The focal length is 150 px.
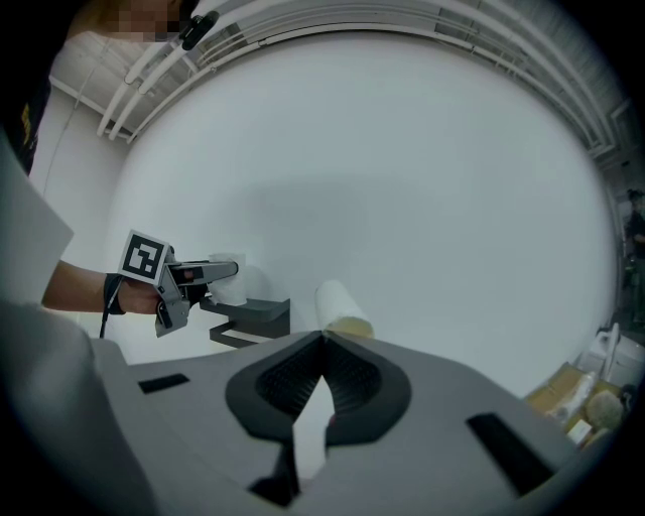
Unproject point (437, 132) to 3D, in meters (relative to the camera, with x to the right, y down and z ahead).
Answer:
(0.313, -0.333, 0.283)

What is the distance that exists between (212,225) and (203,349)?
372 mm

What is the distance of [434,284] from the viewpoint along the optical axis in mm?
267

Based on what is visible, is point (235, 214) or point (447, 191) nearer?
point (447, 191)

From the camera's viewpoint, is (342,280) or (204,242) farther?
(204,242)

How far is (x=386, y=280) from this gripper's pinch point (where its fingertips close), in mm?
222

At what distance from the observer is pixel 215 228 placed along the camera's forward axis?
35.8cm

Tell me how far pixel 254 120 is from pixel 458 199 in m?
0.632

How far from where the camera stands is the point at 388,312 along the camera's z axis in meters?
0.278

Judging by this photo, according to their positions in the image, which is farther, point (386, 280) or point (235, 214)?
point (235, 214)

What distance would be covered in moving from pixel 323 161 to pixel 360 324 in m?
0.349

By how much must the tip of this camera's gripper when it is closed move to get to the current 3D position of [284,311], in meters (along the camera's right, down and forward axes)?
(-0.075, 0.069, 0.204)

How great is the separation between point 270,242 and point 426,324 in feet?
1.244

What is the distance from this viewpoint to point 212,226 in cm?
36.1

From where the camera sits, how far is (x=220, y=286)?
0.244 metres

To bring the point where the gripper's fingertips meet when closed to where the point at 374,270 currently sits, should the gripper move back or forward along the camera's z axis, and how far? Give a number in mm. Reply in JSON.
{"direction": "forward", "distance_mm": 183}

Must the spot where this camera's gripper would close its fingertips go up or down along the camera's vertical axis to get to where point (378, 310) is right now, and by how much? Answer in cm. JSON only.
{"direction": "down", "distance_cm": 5.8}

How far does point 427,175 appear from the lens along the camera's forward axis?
0.929 feet

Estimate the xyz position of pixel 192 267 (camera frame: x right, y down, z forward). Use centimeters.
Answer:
(-20.3, 1.9, 19.6)

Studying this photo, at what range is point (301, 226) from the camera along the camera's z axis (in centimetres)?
31.9

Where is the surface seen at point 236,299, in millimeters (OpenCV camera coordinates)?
(-160, 83, 254)

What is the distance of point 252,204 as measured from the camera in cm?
34.4

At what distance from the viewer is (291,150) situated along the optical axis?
340 mm

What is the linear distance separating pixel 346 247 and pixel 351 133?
0.293 meters

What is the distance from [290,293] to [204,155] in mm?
571
